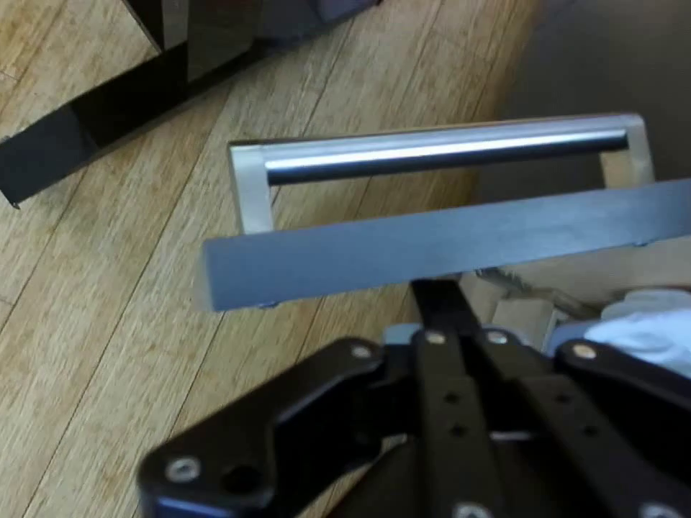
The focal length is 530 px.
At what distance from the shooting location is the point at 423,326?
138 millimetres

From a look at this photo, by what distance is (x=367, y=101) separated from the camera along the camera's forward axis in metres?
0.923

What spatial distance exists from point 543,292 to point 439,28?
0.534m

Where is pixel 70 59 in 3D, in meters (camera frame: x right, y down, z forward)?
(-0.411, -0.299, 0.784)

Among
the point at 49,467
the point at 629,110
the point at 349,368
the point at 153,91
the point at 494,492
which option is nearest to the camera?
the point at 494,492

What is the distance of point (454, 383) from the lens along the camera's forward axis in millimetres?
103

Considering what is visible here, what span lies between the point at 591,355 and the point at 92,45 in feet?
2.872

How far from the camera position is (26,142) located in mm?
649

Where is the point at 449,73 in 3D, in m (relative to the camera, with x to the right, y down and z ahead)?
(0.191, -0.341, 0.977)

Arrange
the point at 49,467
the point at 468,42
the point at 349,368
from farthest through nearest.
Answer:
1. the point at 468,42
2. the point at 49,467
3. the point at 349,368

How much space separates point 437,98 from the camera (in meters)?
0.965

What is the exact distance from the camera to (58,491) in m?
0.735

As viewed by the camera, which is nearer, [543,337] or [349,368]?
[349,368]

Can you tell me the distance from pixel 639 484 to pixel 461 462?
2.4 cm

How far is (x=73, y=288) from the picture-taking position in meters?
0.765

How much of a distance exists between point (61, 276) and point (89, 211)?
10.3cm

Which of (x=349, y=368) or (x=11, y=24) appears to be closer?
(x=349, y=368)

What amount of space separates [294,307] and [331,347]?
73.8cm

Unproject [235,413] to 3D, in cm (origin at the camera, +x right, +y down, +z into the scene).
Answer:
(-2.1, 2.9, 9.9)

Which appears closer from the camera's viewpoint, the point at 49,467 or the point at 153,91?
the point at 153,91

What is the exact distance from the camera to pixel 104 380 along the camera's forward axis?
76.6 cm

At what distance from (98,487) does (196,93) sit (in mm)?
570

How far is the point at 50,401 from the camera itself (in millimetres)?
743
